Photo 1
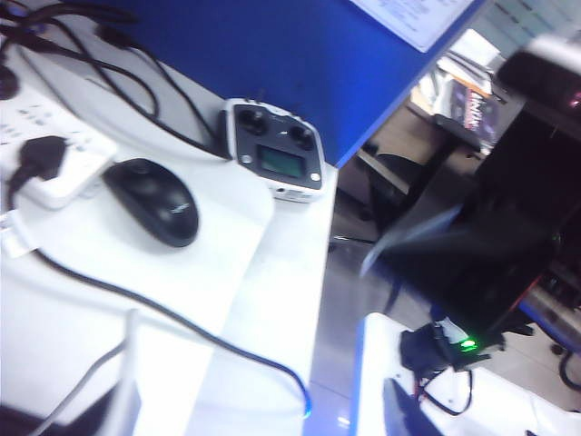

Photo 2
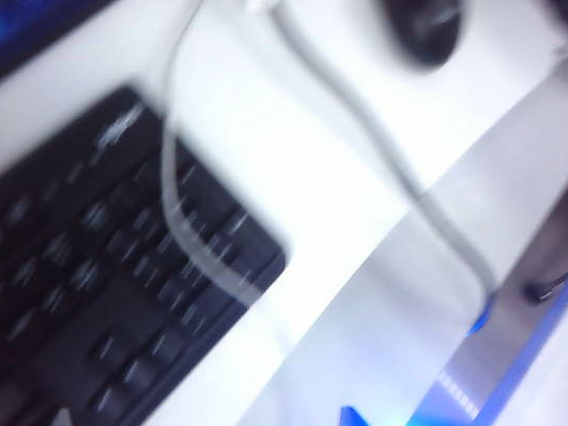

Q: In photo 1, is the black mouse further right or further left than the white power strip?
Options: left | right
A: right
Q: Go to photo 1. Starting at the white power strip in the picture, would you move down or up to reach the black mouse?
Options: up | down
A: down
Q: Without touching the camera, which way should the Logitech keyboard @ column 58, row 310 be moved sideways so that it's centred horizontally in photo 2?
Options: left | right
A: right
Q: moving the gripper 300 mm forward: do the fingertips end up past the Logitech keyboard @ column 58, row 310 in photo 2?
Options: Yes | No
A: Yes
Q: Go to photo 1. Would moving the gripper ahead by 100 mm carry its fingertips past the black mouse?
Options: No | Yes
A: No
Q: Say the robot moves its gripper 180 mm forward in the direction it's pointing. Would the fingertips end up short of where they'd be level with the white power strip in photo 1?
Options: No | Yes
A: Yes
